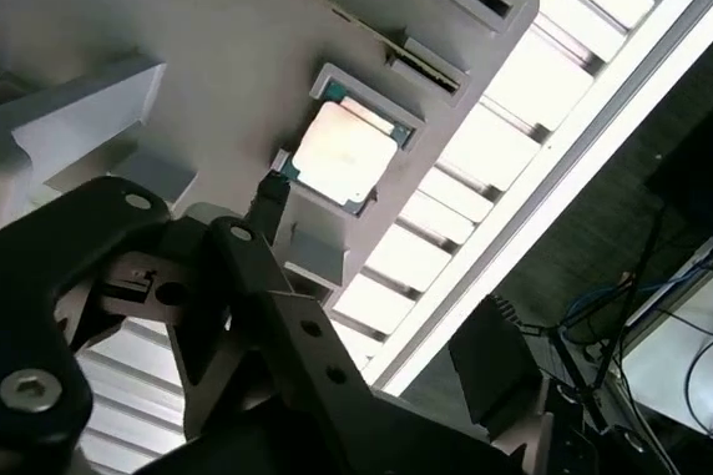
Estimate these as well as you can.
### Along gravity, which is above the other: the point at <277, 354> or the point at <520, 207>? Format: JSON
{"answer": "point at <277, 354>"}

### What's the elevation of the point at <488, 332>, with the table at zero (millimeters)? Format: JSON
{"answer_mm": 152}

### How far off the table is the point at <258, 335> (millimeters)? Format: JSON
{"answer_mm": 193}

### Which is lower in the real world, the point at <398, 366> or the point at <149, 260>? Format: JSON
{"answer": "point at <398, 366>"}

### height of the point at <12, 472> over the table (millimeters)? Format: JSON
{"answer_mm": 227}

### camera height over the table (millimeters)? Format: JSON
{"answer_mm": 261}

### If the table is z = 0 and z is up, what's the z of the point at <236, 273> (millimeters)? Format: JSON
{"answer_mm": 180}

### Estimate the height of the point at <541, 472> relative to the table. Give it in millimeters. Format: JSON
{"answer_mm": 212}

